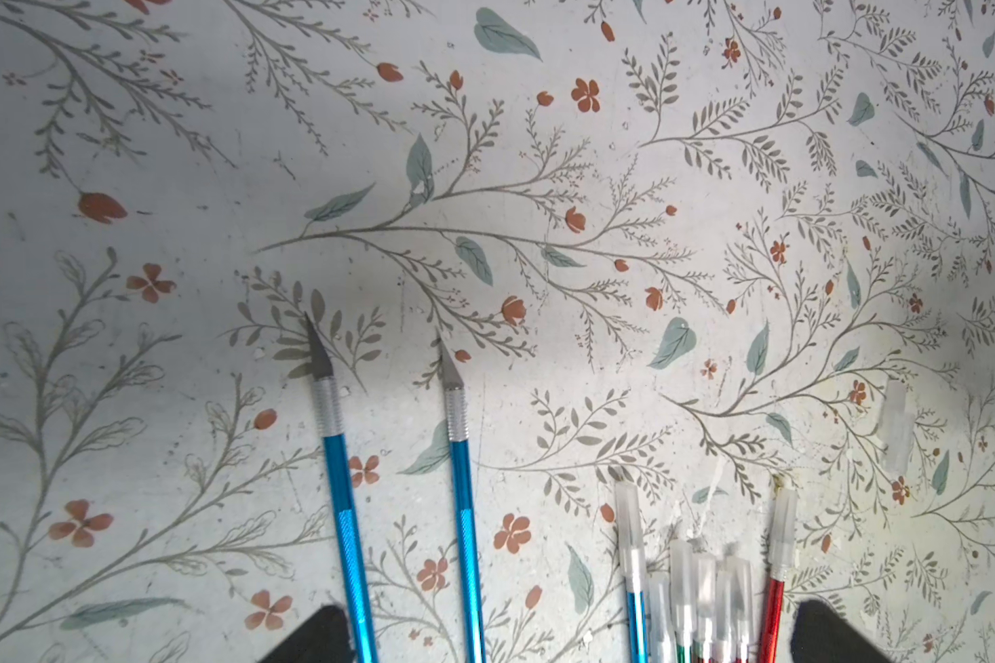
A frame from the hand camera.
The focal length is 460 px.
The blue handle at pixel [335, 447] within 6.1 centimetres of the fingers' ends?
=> no
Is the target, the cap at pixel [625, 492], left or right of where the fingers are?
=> right
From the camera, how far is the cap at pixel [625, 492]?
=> around 22.0 centimetres
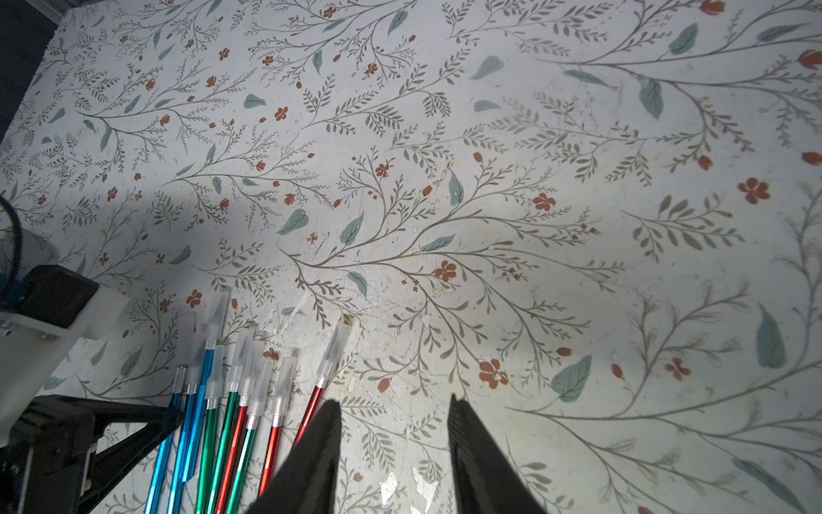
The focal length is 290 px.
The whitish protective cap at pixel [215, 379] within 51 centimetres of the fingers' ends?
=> yes
